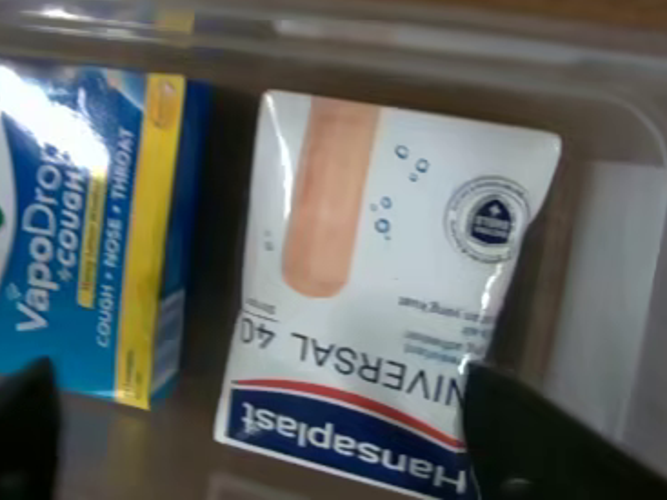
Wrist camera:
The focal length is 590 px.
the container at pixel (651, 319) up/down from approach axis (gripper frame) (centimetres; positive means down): 5
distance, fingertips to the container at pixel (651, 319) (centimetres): 15
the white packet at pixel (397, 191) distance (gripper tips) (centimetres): 8
